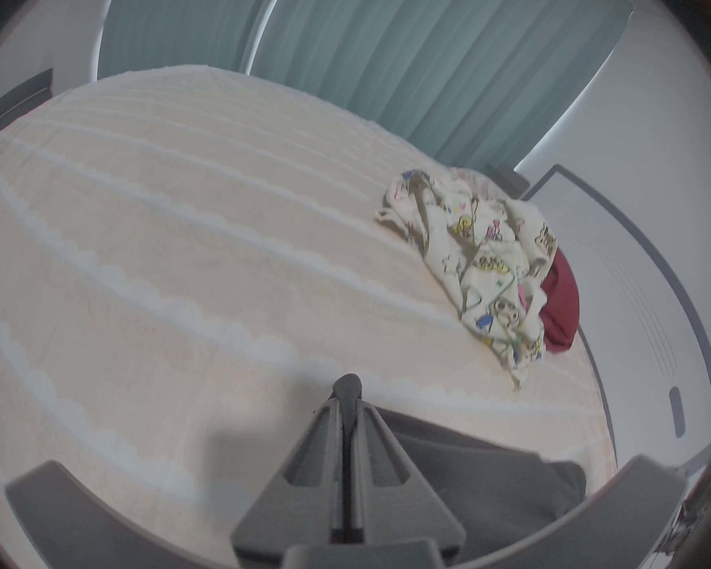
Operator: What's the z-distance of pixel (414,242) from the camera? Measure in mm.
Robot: That's 248 millimeters.
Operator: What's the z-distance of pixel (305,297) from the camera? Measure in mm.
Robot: That's 141 millimeters.
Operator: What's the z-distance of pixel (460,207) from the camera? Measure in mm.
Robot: That's 255 millimeters.
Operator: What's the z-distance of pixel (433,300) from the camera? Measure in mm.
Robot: That's 207 millimeters.
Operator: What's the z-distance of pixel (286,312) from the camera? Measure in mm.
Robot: That's 127 millimeters.
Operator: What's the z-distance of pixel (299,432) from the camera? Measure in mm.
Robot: That's 91 millimeters.
